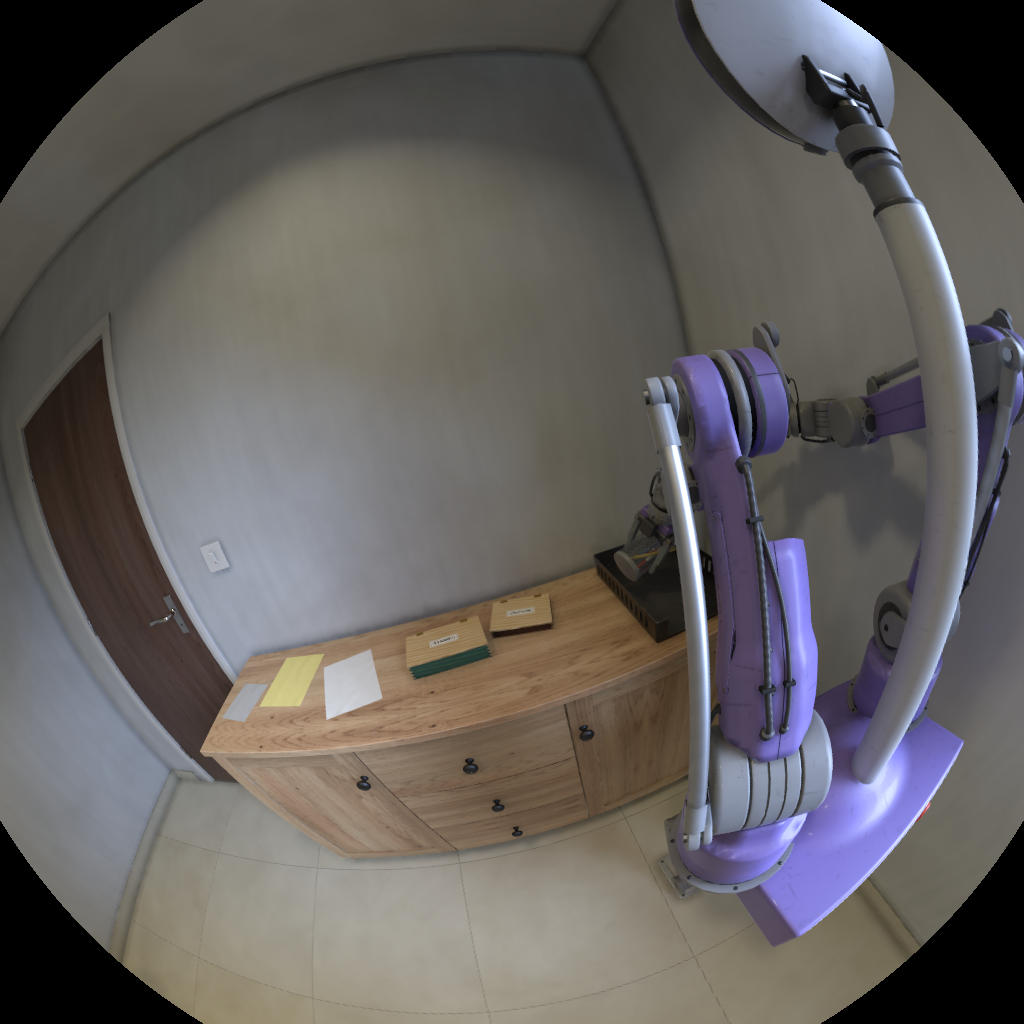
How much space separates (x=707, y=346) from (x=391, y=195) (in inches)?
36.66

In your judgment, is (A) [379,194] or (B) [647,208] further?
(B) [647,208]

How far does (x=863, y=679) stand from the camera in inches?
12.39

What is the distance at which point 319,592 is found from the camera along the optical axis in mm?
907

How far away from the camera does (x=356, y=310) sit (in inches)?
28.17

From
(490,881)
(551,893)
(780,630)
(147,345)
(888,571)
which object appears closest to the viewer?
(780,630)

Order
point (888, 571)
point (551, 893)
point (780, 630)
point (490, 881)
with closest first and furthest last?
point (780, 630) < point (888, 571) < point (551, 893) < point (490, 881)

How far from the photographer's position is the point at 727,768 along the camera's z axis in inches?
7.93

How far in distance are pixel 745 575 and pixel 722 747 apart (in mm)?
150

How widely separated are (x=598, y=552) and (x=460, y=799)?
2.605 feet

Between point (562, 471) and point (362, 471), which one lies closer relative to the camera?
point (362, 471)

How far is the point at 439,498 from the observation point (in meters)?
0.898

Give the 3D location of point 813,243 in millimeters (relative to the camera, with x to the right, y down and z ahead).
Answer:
(573, -510, 371)

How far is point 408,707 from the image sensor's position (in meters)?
0.662

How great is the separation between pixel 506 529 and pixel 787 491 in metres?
0.737

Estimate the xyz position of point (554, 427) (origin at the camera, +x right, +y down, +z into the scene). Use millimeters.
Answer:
(109, -216, 900)

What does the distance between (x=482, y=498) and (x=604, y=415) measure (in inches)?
15.41

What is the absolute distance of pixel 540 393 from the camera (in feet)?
2.844

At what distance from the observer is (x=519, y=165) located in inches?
25.68

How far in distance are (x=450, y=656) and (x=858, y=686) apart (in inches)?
31.44

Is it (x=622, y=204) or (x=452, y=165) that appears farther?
(x=622, y=204)

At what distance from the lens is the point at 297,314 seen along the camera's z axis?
68.3 centimetres

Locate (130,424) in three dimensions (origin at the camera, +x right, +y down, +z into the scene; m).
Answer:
(-1.155, -0.265, 0.624)
